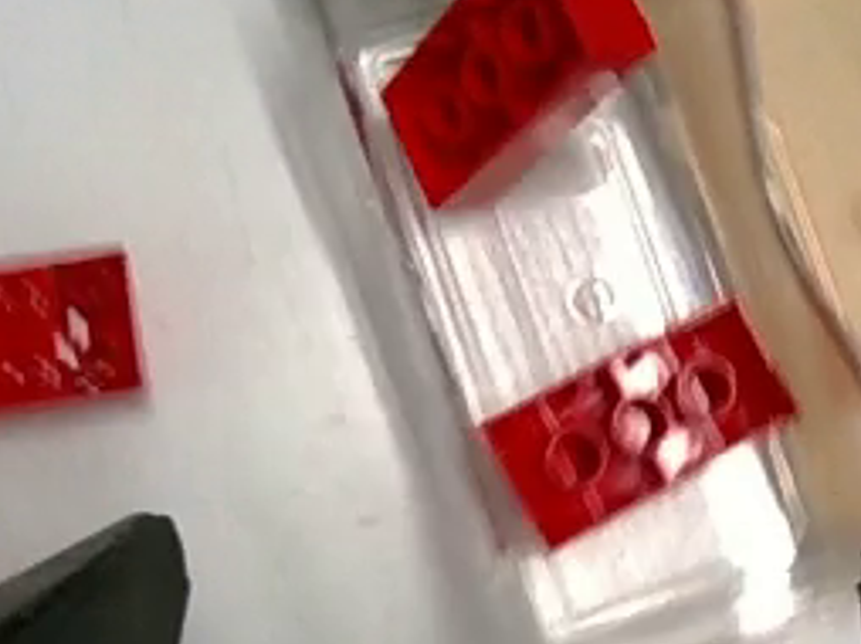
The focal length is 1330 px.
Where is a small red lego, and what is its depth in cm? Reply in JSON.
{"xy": [520, 55], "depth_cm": 27.4}
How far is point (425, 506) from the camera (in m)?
0.307
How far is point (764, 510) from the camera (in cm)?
31.8
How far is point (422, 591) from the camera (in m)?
0.304
